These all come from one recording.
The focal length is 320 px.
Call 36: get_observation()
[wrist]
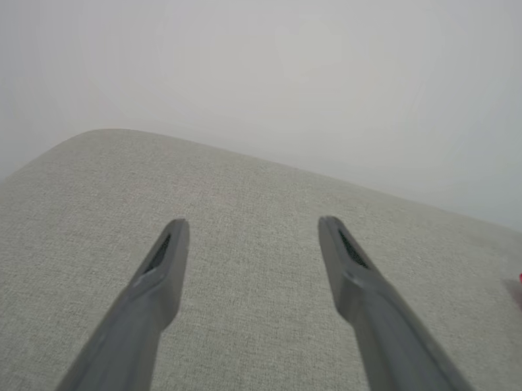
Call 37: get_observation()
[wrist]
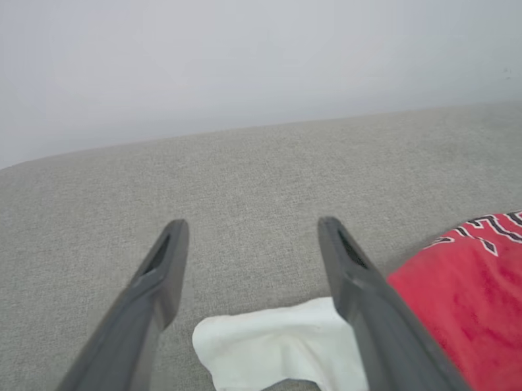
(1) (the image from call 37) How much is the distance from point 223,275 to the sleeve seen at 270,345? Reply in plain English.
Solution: approx 7.0 cm
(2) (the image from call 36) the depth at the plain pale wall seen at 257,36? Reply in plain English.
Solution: The camera is 52.4 cm from the plain pale wall seen at 257,36.
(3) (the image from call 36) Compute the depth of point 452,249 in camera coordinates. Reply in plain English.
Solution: About 36.5 cm.
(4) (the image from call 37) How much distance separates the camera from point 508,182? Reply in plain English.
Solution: Somewhere near 32.0 cm.
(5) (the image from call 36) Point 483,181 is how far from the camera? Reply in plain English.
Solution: Around 65.9 cm.
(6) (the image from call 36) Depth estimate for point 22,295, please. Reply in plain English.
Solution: About 22.6 cm from the camera.
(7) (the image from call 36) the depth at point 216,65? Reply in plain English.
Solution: The depth is 55.4 cm.
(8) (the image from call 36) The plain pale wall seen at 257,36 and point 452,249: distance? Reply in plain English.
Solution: 42.4 cm
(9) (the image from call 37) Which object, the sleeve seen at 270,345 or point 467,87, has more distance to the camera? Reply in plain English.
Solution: I think point 467,87.
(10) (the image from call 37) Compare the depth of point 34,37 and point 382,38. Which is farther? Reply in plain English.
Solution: It's point 382,38.
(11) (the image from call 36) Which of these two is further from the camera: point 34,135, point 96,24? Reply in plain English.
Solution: That's point 34,135.
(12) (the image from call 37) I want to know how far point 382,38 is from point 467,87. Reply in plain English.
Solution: About 24.5 cm, straight-line.
